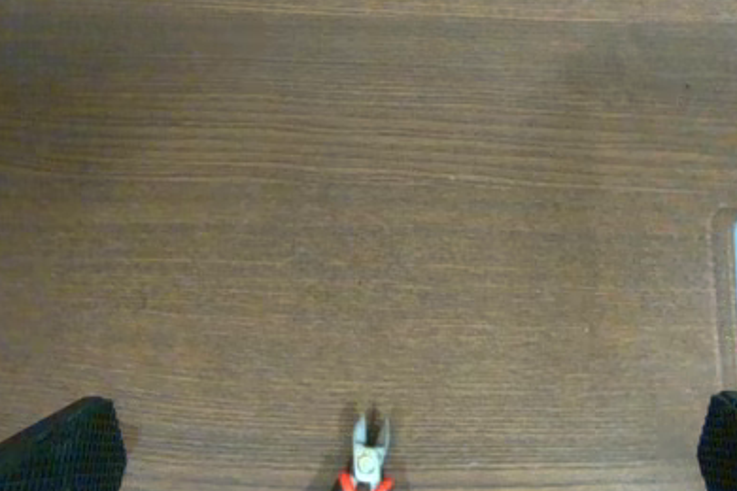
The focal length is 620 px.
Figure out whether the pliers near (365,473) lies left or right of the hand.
Left.
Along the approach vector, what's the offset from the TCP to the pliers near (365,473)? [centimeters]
12.6cm.
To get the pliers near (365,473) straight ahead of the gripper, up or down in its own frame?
Down.
